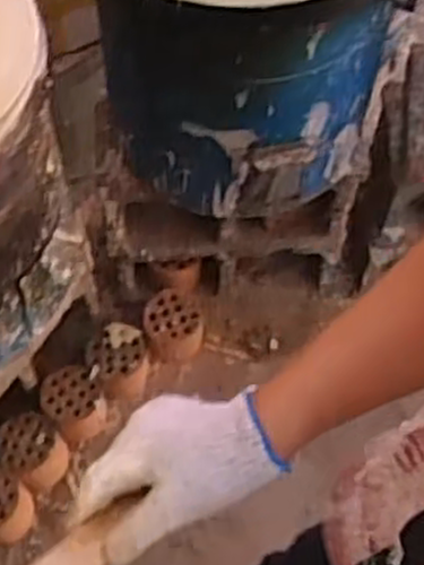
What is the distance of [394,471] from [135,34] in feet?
1.720

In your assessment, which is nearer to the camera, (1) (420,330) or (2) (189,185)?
(1) (420,330)

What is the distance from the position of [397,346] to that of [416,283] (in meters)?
0.038

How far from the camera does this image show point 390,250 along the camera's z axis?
4.518 ft

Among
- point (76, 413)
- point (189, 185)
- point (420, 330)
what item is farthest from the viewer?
point (76, 413)

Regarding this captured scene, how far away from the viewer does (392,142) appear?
1.260 meters

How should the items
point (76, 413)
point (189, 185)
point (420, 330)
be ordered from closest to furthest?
point (420, 330)
point (189, 185)
point (76, 413)

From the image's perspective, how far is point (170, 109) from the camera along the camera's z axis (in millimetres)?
1019

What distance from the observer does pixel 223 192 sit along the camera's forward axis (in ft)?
3.728

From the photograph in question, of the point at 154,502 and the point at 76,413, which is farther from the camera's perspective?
the point at 76,413

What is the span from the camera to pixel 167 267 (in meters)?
1.444

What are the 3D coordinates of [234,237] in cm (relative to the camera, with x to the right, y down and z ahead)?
(3.3, -6.9, 135.0)

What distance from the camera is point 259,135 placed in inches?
40.34

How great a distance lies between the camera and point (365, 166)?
1216 millimetres

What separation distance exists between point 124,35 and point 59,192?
0.620ft

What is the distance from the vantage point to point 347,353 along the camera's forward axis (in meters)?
0.536

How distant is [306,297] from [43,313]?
0.584 metres

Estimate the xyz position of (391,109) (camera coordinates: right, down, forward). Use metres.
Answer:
(0.253, -0.249, 1.278)

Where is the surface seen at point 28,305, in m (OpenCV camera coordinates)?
(-0.209, 0.026, 0.995)

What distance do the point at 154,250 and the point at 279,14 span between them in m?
0.592

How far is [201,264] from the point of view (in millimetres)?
1474

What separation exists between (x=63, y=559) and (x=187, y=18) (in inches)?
21.25
